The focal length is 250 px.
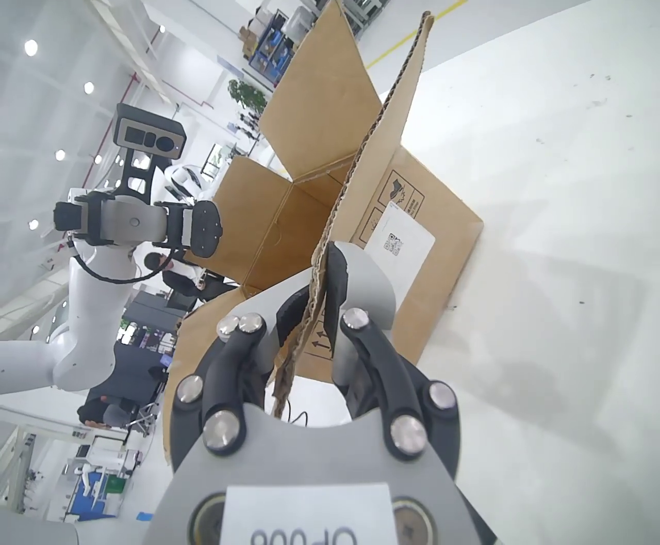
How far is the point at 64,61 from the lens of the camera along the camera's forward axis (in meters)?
3.35

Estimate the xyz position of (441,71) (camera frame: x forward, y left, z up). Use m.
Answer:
(0.488, -0.263, 0.411)

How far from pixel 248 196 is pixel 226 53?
5.95m

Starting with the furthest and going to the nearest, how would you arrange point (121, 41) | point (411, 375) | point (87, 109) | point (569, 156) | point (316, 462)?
point (87, 109) → point (121, 41) → point (569, 156) → point (411, 375) → point (316, 462)

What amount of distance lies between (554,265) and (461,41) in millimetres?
2157

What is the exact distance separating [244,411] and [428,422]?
4.8 centimetres

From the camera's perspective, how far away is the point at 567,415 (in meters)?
0.16

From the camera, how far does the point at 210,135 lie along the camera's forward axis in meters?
5.89

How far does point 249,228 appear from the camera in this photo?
342 mm

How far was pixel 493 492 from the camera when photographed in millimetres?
182

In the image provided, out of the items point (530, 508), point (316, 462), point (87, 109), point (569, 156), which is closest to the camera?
point (316, 462)

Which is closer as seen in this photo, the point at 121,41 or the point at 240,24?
the point at 121,41

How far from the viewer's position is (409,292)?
0.24 meters

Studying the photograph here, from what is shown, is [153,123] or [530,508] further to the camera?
[153,123]

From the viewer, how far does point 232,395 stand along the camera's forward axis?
0.212 feet

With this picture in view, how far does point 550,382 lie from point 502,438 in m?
0.06

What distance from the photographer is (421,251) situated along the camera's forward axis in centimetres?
23.6

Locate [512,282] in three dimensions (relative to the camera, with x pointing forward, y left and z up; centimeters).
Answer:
(23.3, -19.3, -1.5)

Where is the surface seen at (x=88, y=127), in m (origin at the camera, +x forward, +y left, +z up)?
(4.639, 4.549, 2.785)

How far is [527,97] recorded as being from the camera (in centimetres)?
29.1

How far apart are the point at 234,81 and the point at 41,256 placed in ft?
17.18

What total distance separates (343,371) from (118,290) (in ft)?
1.40
